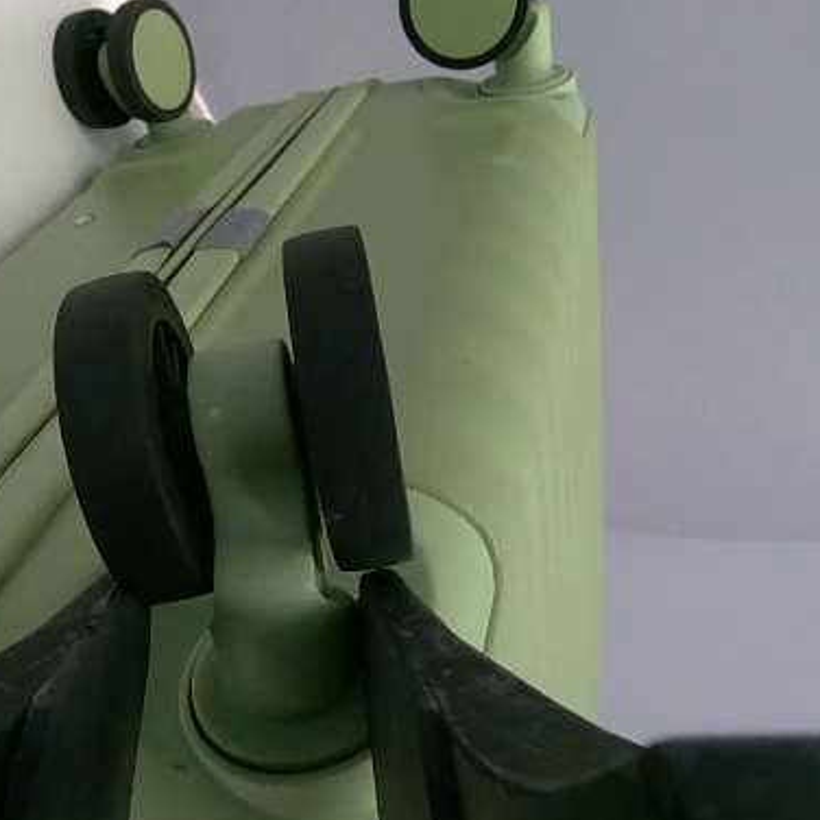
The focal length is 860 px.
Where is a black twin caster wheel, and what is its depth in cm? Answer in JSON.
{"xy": [125, 64], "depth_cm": 38.4}
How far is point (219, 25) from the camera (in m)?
0.52
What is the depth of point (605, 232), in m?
0.59
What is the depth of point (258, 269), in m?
0.27
